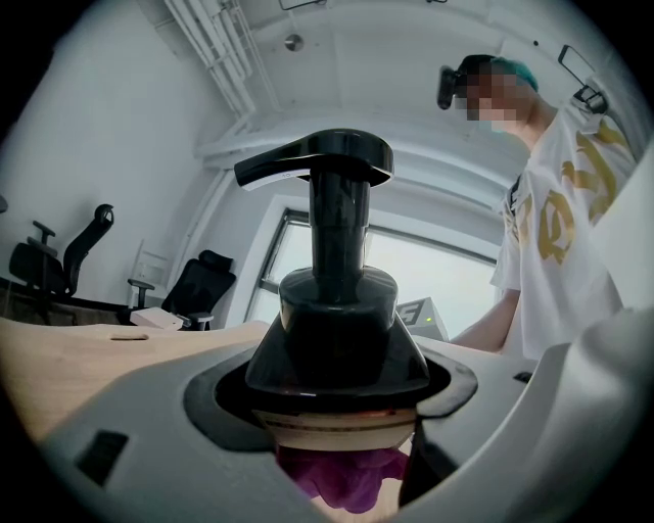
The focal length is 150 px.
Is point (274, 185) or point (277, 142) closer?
point (277, 142)

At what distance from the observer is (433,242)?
136.9cm

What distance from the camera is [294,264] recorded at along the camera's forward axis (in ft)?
5.191

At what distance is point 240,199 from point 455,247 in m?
2.328

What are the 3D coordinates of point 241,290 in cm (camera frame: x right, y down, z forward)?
(-84.6, 26.6, 130.7)

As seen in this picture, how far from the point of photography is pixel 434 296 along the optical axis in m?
1.284

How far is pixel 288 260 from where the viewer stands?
160.0 cm

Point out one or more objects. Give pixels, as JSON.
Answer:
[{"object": "dispenser", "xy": [334, 305]}, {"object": "purple cloth", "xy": [347, 482]}]

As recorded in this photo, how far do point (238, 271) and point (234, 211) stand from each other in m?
0.685

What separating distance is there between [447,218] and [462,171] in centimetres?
42.0

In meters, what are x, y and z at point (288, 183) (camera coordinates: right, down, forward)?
(-0.446, -0.805, 1.443)

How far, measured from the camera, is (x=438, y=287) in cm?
129.5

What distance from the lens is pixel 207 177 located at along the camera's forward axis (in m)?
1.491

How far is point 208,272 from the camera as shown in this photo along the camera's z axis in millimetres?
1147

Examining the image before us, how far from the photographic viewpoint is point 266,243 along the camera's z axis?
1509 mm

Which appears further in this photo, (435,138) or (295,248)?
(295,248)

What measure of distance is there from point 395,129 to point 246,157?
4.504ft

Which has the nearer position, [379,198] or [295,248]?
[379,198]
